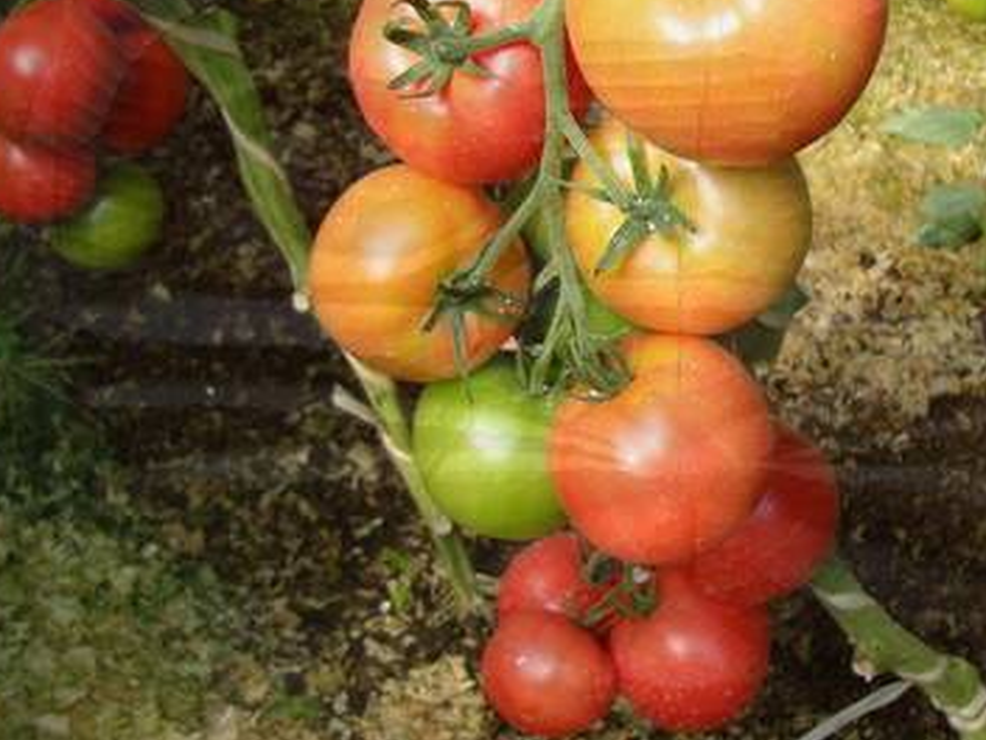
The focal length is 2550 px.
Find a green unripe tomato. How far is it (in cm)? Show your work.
Location: (488, 452)
Edge pixels: (457, 379), (522, 536)
Span in pixels = √((522 - 457)² + (536 - 379)²) = 170 px
True span ≈ 5.2 cm
Distance from the camera = focal length · true span / span in pixels = 2550 · 5.2 / 170 = 78.0 cm
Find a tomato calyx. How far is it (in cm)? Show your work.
Location: (441, 46)
Edge pixels: (387, 85), (525, 29)
Span in pixels = √((525 - 387)² + (85 - 29)²) = 149 px
True span ≈ 3.8 cm
Distance from the camera = focal length · true span / span in pixels = 2550 · 3.8 / 149 = 65.0 cm
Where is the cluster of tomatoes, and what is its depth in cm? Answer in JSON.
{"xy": [645, 242], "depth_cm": 65.5}
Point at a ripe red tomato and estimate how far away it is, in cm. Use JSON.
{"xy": [735, 12], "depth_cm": 58.8}
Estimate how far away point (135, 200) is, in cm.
113.8
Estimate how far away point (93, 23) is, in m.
1.057
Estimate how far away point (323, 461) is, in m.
1.150
